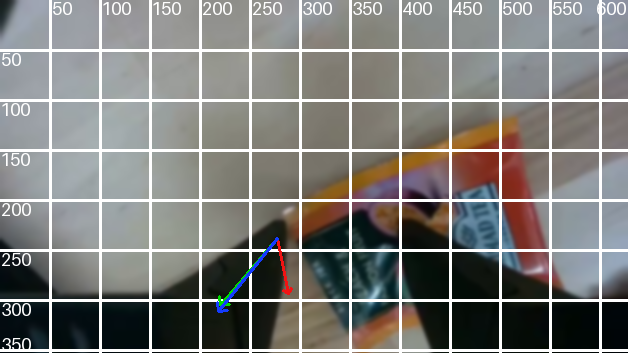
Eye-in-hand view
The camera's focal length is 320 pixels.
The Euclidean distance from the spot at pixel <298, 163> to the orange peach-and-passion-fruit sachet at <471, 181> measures 5 cm.
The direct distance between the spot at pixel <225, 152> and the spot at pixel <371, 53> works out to 5 cm.
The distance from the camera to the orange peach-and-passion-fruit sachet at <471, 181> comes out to 10 cm.
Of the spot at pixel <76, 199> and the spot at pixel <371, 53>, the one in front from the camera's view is the spot at pixel <371, 53>.
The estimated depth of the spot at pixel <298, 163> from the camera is 10 cm.
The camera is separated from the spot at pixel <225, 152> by 10 cm.
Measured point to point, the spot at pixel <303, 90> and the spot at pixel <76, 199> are 9 cm apart.
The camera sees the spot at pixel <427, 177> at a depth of 10 cm.
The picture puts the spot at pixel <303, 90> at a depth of 9 cm.
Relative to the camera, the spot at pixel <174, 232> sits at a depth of 11 cm.
